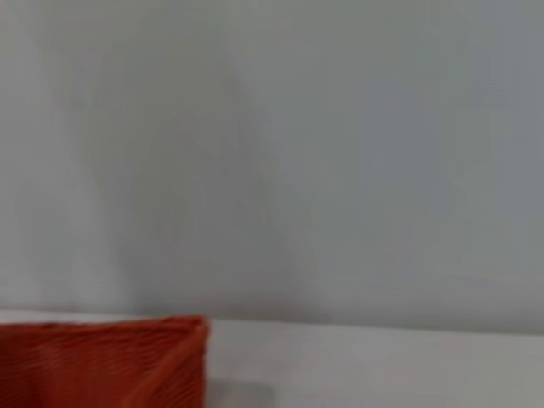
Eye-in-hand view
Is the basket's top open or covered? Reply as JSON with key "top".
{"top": "open"}

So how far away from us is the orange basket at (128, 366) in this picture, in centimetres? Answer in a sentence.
The estimated depth of the orange basket at (128, 366) from the camera is 47.7 centimetres.

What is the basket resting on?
a white surface

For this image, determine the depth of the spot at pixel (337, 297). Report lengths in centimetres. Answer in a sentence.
The distance from the camera to the spot at pixel (337, 297) comes out to 60.6 centimetres.

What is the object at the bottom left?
a red-orange woven basket

